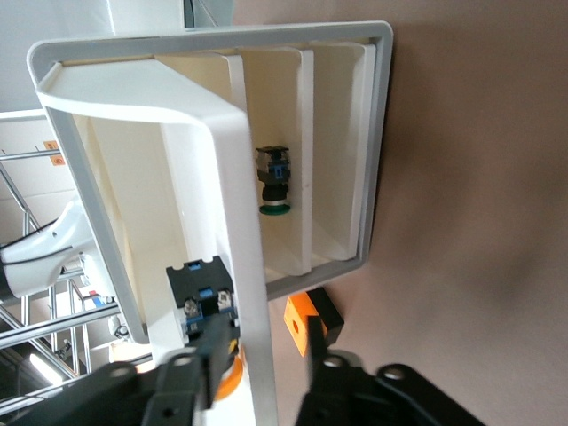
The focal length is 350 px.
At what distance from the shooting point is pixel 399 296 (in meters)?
0.40

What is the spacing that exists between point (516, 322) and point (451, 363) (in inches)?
4.00

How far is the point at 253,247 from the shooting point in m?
0.15

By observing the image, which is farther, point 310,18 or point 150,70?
point 310,18

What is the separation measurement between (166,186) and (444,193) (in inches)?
11.82

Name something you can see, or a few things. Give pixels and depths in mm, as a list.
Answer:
- green-capped button (273, 182): 390 mm

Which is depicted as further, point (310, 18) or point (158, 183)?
point (310, 18)

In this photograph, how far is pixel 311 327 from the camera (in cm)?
14.7

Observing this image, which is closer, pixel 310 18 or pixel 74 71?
pixel 74 71

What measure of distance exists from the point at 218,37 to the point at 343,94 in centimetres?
16.2

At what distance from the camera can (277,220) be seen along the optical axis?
0.42 metres

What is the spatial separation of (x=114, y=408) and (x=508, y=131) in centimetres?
28.1

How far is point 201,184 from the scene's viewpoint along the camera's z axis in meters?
0.26

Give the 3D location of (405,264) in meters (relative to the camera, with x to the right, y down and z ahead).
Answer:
(0.132, 0.053, 0.382)

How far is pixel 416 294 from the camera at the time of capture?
0.37 metres

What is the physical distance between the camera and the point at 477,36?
0.25 meters

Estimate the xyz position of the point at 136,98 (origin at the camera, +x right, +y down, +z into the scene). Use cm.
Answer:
(-6.5, -5.1, 14.7)

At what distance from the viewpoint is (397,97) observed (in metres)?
0.34
